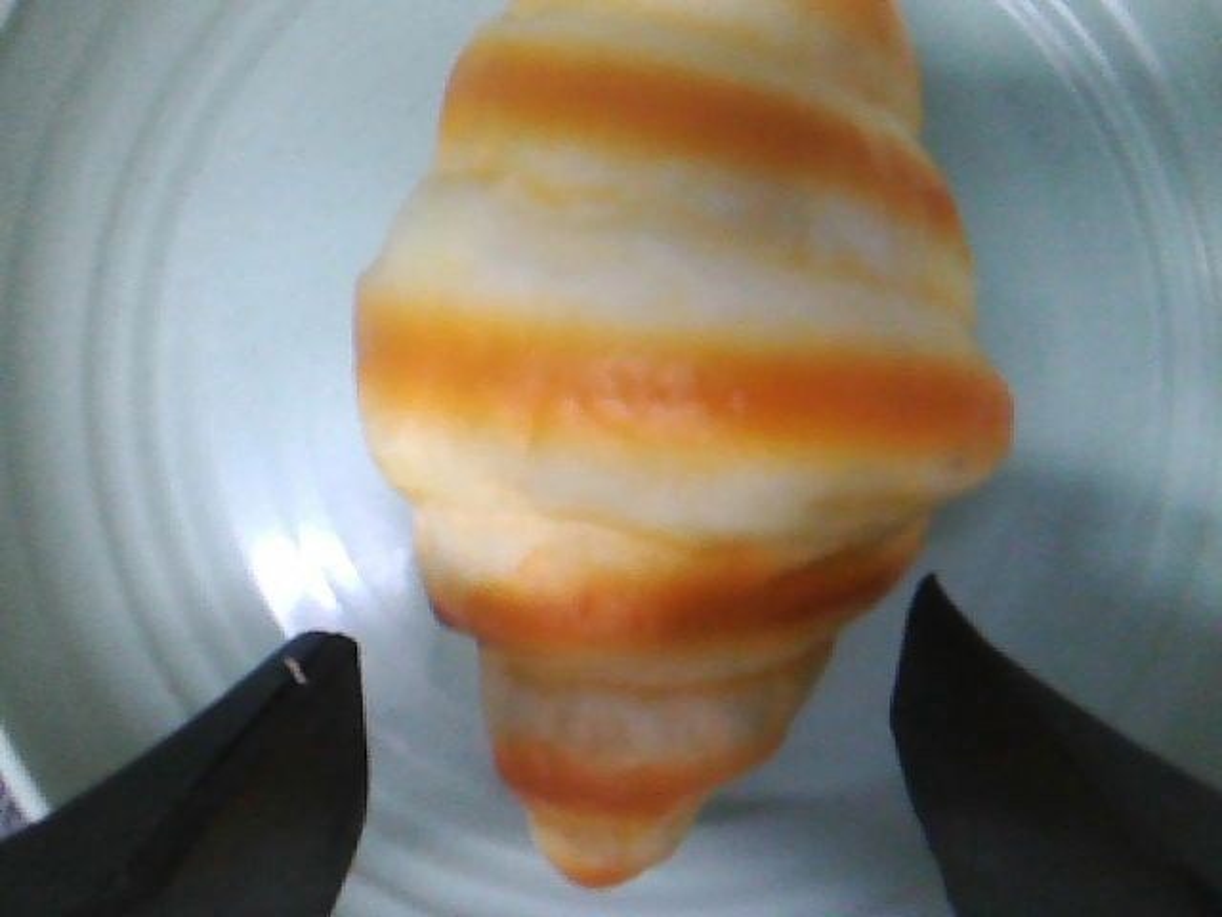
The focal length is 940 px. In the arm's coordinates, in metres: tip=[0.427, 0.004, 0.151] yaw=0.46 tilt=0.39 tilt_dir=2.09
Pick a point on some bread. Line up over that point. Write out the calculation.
Bread: at (680, 390)
Going straight down, the gripper lands at: (629, 694)
Offset right in the picture: about 0.006 m
Offset up in the picture: about 0.037 m
Picture right, in the arm's axes = (cos(yaw), sin(yaw)) = (cos(0.46), sin(0.46)) = (0.896, 0.444)
Picture up, in the arm's axes = (-sin(yaw), cos(yaw)) = (-0.444, 0.896)
Move = offset right * picture right + offset up * picture up = 0.006 * (0.896, 0.444) + 0.037 * (-0.444, 0.896) = (-0.011, 0.036) m
Goal = tip + move = (0.427, 0.004) + (-0.011, 0.036) = (0.416, 0.040) m
Distance to move = sqrt((-0.011)^2 + 0.036^2) = 0.038 m
Already lined up (within 0.02 m)? 0.038 >= 0.02, so no
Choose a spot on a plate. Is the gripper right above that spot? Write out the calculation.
Plate: at (210, 157)
Going straight down, the gripper lands at: (629, 694)
Offset right in the picture: about -0.063 m
Offset up in the picture: about 0.078 m
Picture right, in the arm's axes = (cos(yaw), sin(yaw)) = (cos(0.46), sin(0.46)) = (0.896, 0.444)
Picture up, in the arm's axes = (-sin(yaw), cos(yaw)) = (-0.444, 0.896)
Move = offset right * picture right + offset up * picture up = -0.063 * (0.896, 0.444) + 0.078 * (-0.444, 0.896) = (-0.091, 0.042) m
Goal = tip + move = (0.427, 0.004) + (-0.091, 0.042) = (0.336, 0.046) m
Distance to move = sqrt((-0.091)^2 + 0.042^2) = 0.100 m
Lined up (within 0.02 m)? 0.100 >= 0.02, so no
